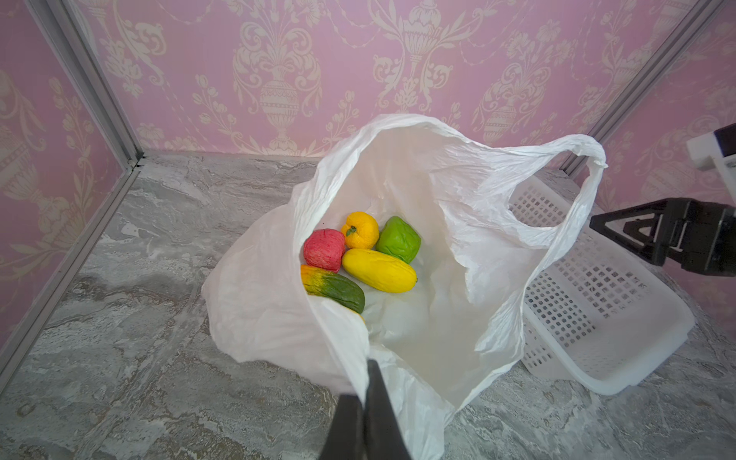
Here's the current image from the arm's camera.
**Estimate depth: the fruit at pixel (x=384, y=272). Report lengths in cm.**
roughly 40.6 cm

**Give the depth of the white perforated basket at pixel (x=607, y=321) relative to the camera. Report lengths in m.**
roughly 0.442 m

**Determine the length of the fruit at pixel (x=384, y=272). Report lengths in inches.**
roughly 4.8 in

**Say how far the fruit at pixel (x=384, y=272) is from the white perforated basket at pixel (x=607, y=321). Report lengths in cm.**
roughly 39.5 cm

